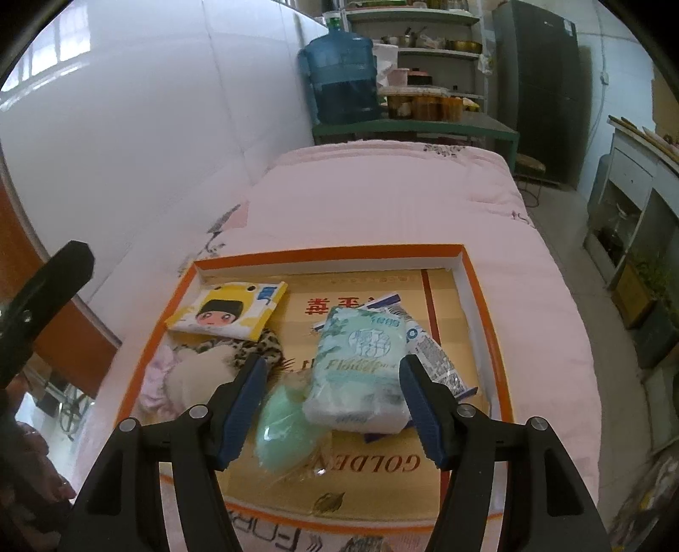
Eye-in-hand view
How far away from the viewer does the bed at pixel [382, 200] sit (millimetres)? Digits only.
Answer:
370
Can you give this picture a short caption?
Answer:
Open gripper above a box of small items
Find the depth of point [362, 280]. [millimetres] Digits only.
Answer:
257
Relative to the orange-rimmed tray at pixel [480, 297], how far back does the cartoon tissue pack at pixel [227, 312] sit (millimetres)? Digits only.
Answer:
41
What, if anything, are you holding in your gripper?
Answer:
Nothing
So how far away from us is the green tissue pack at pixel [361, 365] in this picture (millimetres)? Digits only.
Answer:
134
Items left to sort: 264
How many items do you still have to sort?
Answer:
264 items
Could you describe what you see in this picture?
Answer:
Two dark gripper fingers are open in front of a shallow orange-rimmed box holding a yellow cartoon pack, a pale green pack and other small items on a pink cloth, with a green table, a large blue water bottle and shelves in the background.
